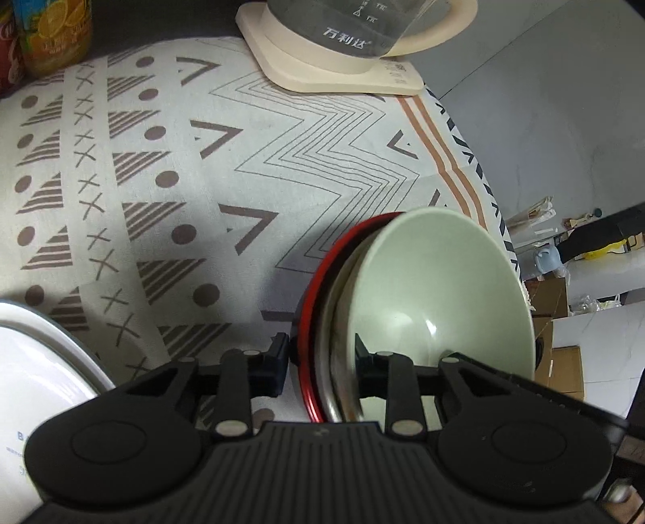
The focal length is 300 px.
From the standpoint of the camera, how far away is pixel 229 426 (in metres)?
0.06

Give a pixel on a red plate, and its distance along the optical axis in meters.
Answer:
(312, 306), 0.135 meters

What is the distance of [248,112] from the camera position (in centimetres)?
22.7

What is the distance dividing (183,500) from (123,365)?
0.15m

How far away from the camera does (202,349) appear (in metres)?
0.17

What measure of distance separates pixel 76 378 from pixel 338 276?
14.5 centimetres

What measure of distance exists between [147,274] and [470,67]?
96.9 centimetres

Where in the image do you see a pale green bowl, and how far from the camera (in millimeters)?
(435, 282), 198 millimeters

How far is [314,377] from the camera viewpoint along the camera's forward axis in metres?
0.12

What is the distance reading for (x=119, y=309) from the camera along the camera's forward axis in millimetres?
156

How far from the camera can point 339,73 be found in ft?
0.83

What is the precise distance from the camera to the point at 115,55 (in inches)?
7.01

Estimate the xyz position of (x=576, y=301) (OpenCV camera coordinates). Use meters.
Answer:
(1.271, 0.162, 1.068)

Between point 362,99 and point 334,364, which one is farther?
point 362,99

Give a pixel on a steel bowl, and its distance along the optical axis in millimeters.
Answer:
[325,336], 127 millimeters

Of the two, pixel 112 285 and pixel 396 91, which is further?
pixel 396 91

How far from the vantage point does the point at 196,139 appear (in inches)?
7.99

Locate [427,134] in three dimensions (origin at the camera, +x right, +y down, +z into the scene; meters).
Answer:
(0.135, -0.166, 0.328)

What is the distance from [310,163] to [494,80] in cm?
83.8

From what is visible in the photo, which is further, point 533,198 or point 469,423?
point 533,198
